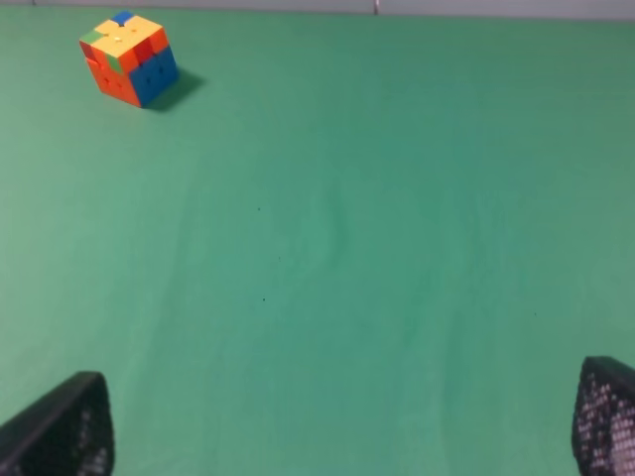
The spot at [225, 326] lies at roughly 17 in from the camera.
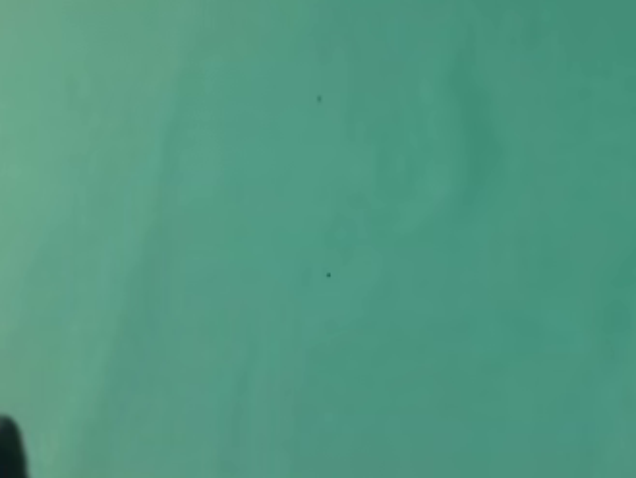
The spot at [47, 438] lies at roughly 17 in from the camera.
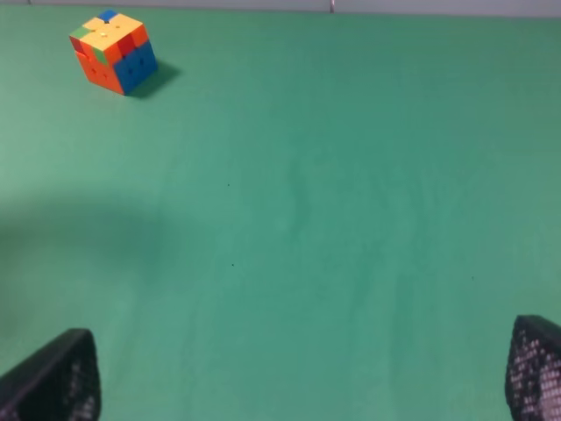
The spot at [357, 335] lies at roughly 16 in from the camera.
